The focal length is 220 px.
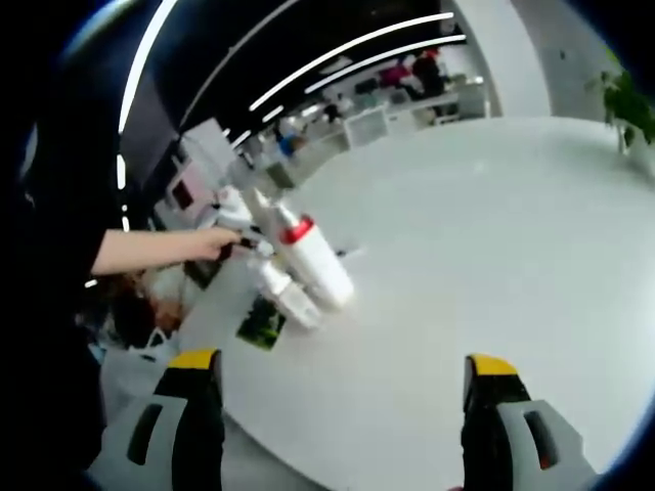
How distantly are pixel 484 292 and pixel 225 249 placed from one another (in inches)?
17.32

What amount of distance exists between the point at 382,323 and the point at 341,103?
5177 mm

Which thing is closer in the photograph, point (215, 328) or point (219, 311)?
point (215, 328)

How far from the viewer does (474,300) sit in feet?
0.656

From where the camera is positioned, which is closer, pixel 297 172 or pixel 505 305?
pixel 505 305

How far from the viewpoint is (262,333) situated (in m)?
0.313

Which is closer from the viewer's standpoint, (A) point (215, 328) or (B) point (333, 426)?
(B) point (333, 426)

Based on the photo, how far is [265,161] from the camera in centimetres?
303.1

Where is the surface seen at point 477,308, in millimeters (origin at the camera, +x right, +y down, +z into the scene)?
(143, 54, 191)

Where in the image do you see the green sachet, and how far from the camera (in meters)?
[264, 322], 0.330 meters

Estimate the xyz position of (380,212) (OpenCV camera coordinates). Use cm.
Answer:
(8.0, -9.0, 42.8)

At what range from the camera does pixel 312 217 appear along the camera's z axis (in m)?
0.571

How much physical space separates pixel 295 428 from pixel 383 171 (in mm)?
630

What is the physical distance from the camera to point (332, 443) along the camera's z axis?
0.151m

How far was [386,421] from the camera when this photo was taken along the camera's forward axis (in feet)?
0.495

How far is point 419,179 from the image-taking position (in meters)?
0.460

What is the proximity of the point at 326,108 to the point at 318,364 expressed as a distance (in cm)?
524.5

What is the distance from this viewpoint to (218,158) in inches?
133.71
